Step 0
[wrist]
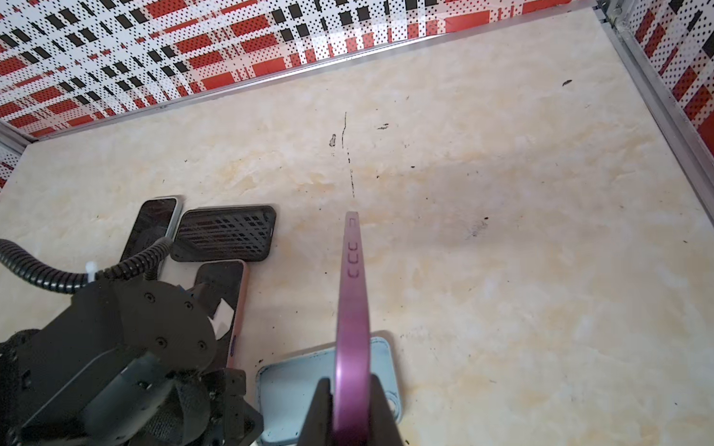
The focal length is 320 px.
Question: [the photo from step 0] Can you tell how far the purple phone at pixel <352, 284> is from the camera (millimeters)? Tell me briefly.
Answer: I'd estimate 90 mm.

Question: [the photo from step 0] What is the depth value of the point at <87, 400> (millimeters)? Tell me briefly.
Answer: Roughly 138 mm from the viewpoint.

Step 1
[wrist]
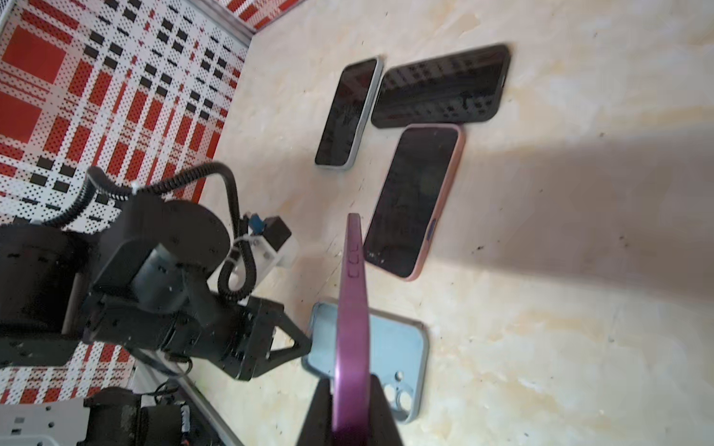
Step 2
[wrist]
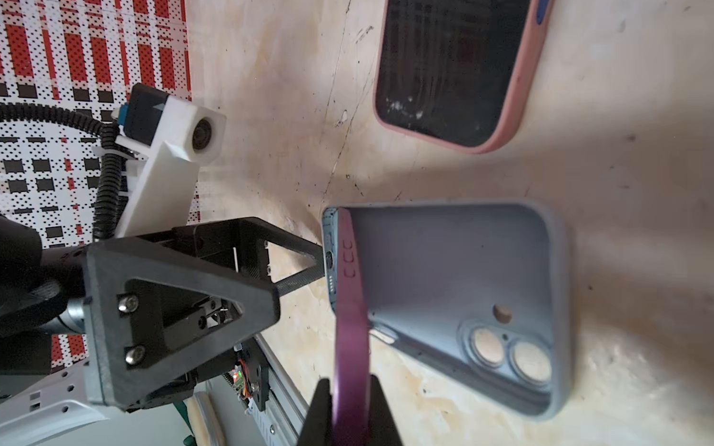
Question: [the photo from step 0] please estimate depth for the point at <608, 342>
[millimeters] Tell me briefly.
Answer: Roughly 287 mm from the viewpoint.

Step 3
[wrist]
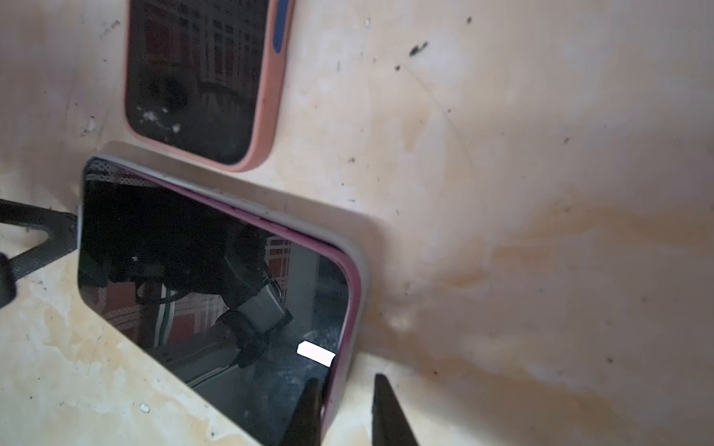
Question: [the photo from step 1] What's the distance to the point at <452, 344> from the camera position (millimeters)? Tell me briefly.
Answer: Close to 269 mm.

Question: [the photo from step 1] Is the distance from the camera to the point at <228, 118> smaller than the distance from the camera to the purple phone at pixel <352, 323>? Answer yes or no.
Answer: No.

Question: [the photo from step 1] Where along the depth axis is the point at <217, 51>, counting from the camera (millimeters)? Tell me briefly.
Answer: Roughly 796 mm.

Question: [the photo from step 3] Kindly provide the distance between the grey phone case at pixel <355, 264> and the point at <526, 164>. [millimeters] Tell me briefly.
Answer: Straight line: 58 mm.

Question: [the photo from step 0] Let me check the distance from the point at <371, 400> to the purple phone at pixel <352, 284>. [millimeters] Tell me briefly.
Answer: Roughly 28 mm.

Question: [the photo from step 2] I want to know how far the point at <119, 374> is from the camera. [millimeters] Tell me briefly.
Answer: 132 mm.

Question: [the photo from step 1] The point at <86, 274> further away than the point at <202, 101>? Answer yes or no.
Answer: No.

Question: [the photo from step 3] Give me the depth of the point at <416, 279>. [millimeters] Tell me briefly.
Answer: I'd estimate 106 mm.

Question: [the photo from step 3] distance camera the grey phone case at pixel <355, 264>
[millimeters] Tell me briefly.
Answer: Estimated at 110 mm.

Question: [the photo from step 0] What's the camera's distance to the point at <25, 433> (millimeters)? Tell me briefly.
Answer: Close to 130 mm.

